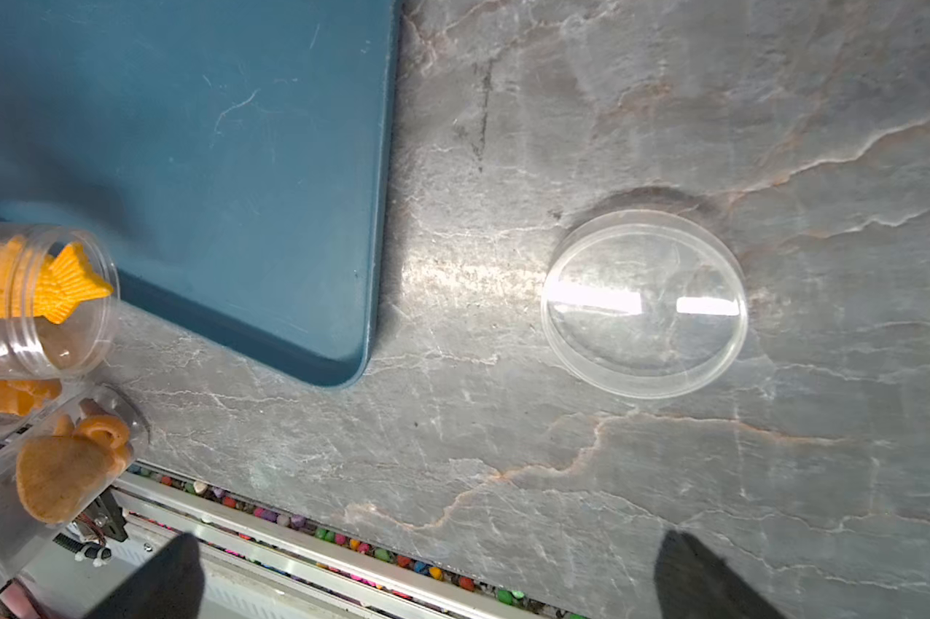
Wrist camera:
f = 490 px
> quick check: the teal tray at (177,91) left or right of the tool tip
left
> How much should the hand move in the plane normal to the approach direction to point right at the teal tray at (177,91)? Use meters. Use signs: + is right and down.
-0.110, -0.064
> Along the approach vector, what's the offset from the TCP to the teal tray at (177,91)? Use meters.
0.160
